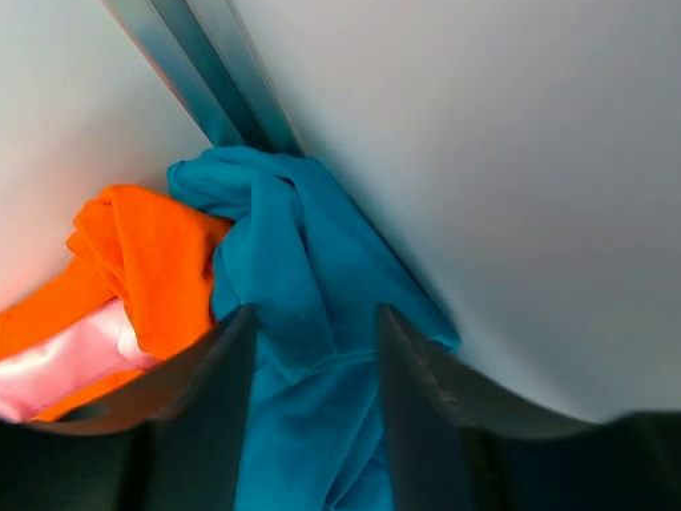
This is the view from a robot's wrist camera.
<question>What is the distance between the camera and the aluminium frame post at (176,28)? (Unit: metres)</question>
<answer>0.166</answer>
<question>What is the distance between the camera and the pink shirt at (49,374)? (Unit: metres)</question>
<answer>0.243</answer>
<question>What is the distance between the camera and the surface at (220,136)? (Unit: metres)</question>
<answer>0.191</answer>
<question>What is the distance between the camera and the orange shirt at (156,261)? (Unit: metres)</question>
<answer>0.174</answer>
